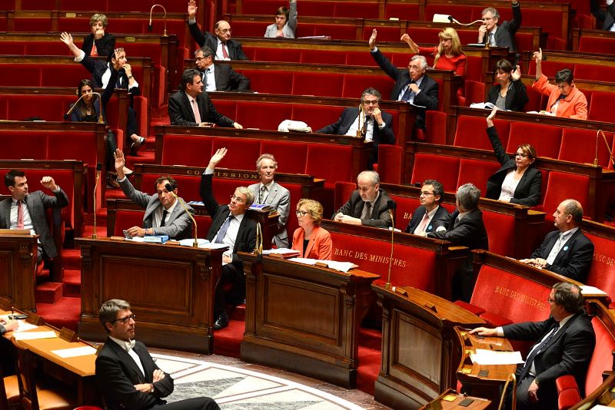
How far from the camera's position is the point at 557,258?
6.86 metres

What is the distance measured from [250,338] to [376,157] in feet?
7.88

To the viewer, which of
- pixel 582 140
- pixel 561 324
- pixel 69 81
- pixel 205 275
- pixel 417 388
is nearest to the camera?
pixel 561 324

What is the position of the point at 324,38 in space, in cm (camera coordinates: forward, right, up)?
(1168, 10, 99)

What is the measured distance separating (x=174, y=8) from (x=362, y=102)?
377cm

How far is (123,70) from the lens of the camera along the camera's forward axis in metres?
10.7

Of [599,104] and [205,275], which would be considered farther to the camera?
[599,104]

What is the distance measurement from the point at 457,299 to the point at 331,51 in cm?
437

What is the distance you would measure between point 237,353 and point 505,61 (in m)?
2.81

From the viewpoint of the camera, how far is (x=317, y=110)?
10109 millimetres

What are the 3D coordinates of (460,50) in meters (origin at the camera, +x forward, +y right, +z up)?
(10.71, 0.84, 0.85)

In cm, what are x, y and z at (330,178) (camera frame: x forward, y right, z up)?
(926, 11, 13)

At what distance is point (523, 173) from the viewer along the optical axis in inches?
326

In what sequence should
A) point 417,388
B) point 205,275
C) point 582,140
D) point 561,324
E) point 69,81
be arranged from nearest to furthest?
point 561,324 < point 417,388 < point 205,275 < point 582,140 < point 69,81

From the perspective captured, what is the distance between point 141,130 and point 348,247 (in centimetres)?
337

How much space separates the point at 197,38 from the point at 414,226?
3773 mm

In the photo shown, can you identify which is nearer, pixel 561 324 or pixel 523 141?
pixel 561 324

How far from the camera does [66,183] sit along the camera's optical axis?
29.1ft

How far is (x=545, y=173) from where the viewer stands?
8336mm

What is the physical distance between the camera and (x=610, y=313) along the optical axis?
17.2 ft

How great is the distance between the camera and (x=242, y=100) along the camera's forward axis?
33.8 feet

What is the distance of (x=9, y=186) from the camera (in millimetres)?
8266
